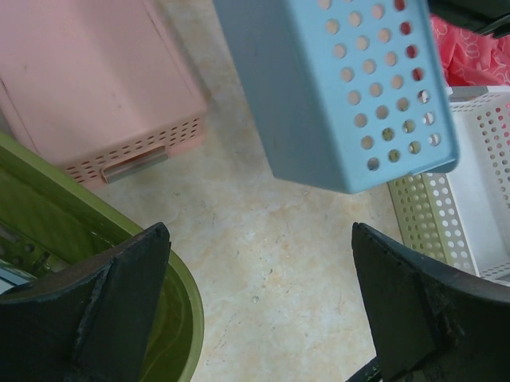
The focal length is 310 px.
1. Should the TCP slide left or right to align with the pink tray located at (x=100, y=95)?
1) right
2) left
2
2. Robot, is the teal basket located at (x=343, y=79) under 0.2 metres from your finger tips?
1) No
2) Yes
2
3. Question for the scene: gripper goes 0.083 metres ahead in its facing direction — is the pink tray still beyond it?
1) Yes
2) No
1
